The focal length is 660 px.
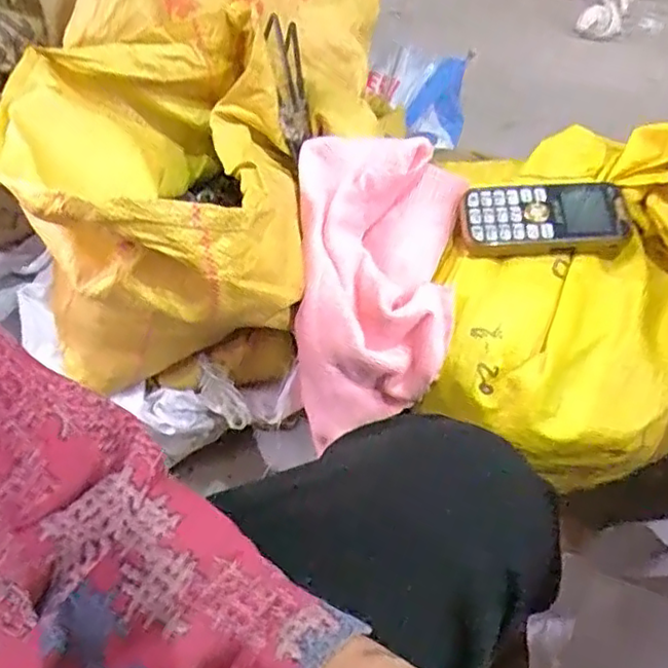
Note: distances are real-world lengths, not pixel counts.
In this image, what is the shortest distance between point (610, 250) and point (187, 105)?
36.5 centimetres

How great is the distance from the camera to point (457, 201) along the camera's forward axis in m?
0.533

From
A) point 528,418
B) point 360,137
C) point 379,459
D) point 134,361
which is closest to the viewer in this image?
point 379,459

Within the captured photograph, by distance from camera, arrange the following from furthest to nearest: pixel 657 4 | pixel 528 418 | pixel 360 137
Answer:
pixel 657 4 → pixel 360 137 → pixel 528 418

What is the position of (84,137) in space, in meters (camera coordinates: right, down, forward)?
(-0.171, -0.135, 0.454)

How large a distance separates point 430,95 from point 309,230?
363 millimetres

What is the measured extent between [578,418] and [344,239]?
21.2cm

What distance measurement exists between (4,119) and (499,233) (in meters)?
0.365

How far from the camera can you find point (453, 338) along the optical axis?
1.617 ft

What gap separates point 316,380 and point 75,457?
8.55 inches

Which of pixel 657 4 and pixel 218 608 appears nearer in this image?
pixel 218 608

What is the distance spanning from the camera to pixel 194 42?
0.527 m

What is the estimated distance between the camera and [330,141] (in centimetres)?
53.4

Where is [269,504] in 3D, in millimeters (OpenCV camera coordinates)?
(-39, 103, 399)

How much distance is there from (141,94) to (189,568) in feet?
1.337

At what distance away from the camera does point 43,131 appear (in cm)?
45.8

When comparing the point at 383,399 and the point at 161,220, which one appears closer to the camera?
the point at 161,220

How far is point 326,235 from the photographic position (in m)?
0.499

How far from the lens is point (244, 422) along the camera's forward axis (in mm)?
601

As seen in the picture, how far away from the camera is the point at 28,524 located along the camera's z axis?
11.66 inches

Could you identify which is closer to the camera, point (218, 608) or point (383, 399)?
point (218, 608)

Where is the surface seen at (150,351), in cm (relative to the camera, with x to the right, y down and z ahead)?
(-15.9, 1.6, 57.0)

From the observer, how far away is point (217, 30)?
52.6 centimetres
